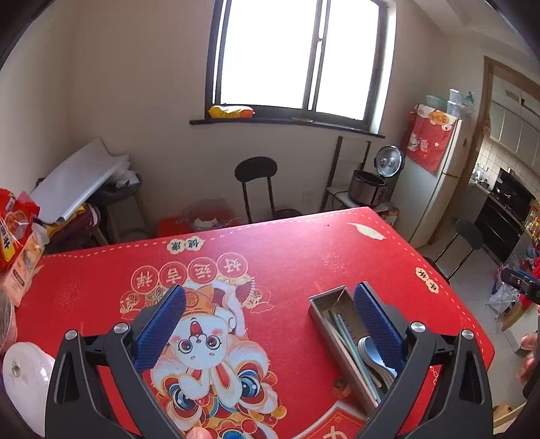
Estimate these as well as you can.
Q1. distance camera point x=217, y=232
Answer in a sentence.
A1. Its depth is about 0.582 metres.

Q2. Which one is more distant from the lens: point x=407, y=152 or point x=214, y=330? Answer in a sentence.
A2. The more distant is point x=407, y=152.

Q3. Tell me how far into the scene point x=265, y=275 sits, measured from the camera. Tell me briefly.
A3. Estimated at 0.479 metres.

Q4. how much further back is point x=414, y=191 compared to point x=426, y=302
Tell me briefly.
A4. 1.145 metres farther.

Q5. What's the camera depth reading for point x=237, y=212? Tell me briefly.
A5. About 1.437 metres.

